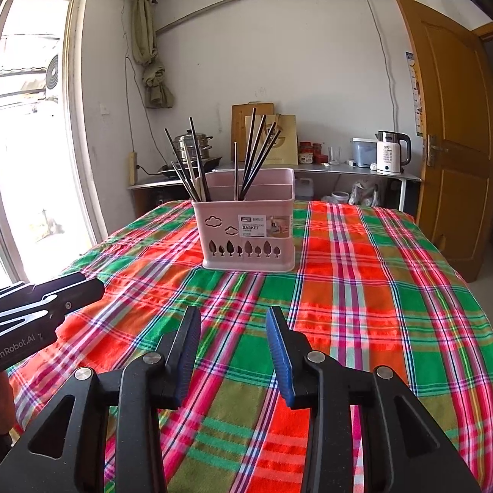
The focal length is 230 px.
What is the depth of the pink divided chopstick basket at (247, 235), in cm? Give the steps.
Actual size: about 13.6 cm
Edge pixels: (197, 221), (291, 220)
Size in the image = sqrt((291 - 197)^2 + (221 - 220)^2) = 94 px
Distance from the camera = focal length * actual size / size in the image = 230 * 13.6 / 94 = 33.3 cm
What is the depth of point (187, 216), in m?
0.620
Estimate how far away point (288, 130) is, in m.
1.214
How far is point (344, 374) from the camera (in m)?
0.064
